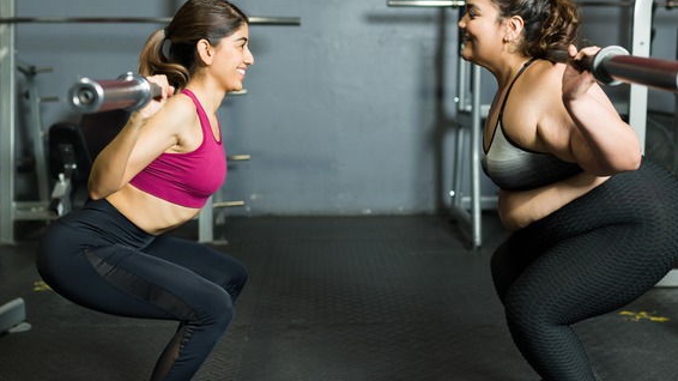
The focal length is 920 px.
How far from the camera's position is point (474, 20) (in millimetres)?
2048

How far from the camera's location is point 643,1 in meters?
3.34

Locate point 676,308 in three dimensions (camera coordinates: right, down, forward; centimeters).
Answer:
(121, 42, 325)

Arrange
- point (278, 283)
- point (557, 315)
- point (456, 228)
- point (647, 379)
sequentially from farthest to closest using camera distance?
point (456, 228), point (278, 283), point (647, 379), point (557, 315)

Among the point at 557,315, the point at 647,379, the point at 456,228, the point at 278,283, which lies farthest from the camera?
the point at 456,228

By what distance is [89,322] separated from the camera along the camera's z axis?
10.4 feet

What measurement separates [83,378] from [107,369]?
8 cm

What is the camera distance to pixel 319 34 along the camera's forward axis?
4.95m

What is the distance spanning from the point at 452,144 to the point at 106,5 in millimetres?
1977

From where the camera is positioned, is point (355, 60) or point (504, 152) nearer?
point (504, 152)

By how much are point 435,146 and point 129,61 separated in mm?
1694

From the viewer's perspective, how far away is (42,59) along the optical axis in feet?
16.0

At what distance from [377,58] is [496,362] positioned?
2584 millimetres

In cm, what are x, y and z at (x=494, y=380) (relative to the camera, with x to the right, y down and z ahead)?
(44, 54, 258)

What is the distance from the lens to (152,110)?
1.91 meters

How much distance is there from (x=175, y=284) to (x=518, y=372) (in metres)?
1.15

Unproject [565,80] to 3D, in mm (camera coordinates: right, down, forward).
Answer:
(403, -195, 1619)

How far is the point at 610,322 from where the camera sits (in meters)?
3.08

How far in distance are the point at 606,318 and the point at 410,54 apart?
7.37ft

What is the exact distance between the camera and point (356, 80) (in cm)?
499

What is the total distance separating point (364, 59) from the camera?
4.98m

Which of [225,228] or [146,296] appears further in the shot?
[225,228]

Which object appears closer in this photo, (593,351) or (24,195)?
(593,351)
